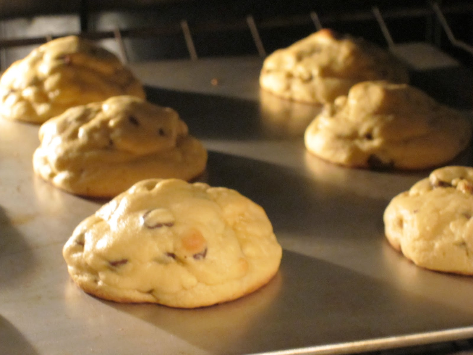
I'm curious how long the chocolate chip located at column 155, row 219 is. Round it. 0.01 m.
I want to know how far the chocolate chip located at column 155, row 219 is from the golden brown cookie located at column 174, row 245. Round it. 0.01 m.
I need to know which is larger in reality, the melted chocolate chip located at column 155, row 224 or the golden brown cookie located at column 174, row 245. The golden brown cookie.
